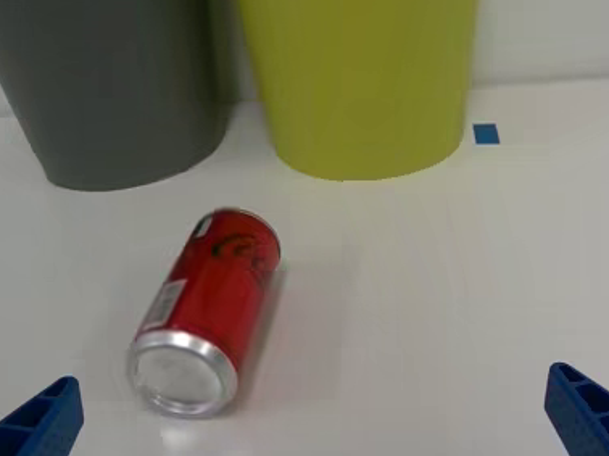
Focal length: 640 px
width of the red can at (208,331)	2in
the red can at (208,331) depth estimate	11in
